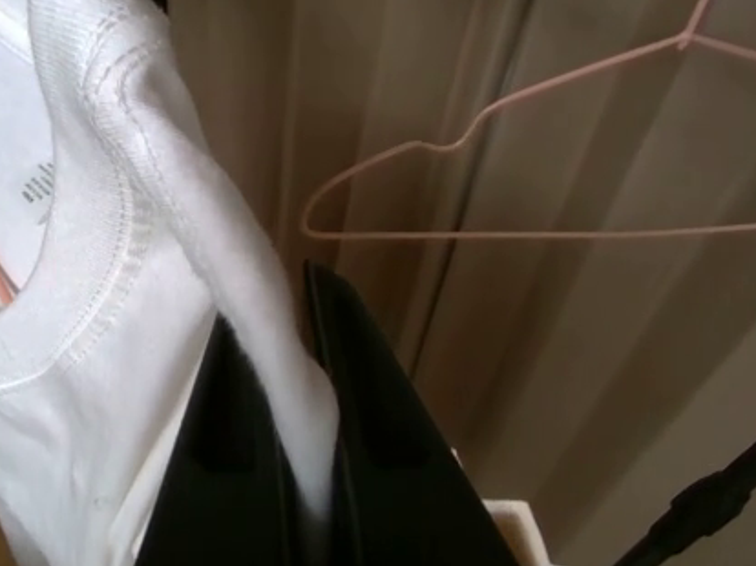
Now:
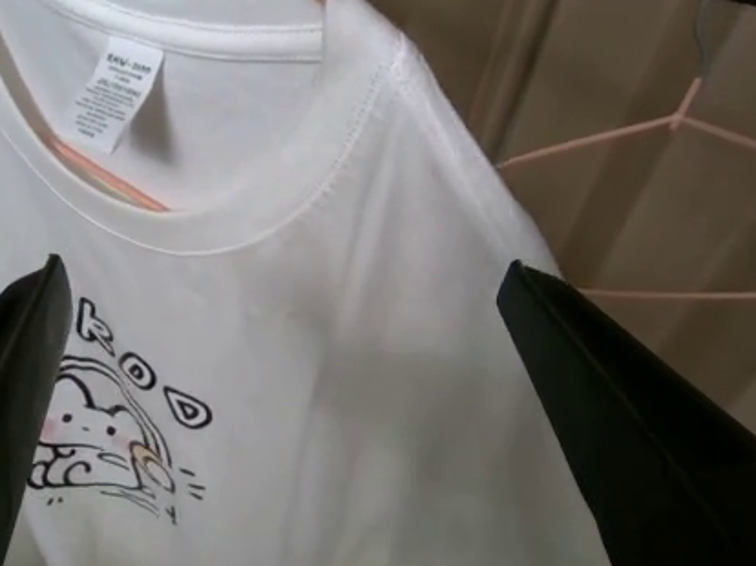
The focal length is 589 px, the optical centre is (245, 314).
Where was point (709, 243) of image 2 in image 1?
[721, 177]
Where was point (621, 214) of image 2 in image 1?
[628, 152]
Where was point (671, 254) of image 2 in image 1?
[681, 191]
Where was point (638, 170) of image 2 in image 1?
[644, 104]
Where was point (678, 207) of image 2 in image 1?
[687, 140]
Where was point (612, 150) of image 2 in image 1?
[617, 85]
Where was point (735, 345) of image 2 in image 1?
[749, 282]
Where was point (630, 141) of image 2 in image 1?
[636, 74]
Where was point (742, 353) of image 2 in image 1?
out of view
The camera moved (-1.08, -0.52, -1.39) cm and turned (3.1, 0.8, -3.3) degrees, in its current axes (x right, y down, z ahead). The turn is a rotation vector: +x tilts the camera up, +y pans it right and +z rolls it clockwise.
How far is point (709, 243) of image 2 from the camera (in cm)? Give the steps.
Same point in image 1: (721, 177)
Lens distortion: too large to triangulate
Depth by eye ≈ 69.0 cm
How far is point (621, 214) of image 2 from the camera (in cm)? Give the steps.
Same point in image 1: (628, 152)
Lens distortion: small
With the camera's turn undone = (628, 152) rotated by (-3.1, -0.8, 3.3) degrees = (619, 209)
Shift in y = 209 - 214 = -5 px, too small to triangulate
Depth by eye ≈ 75.5 cm
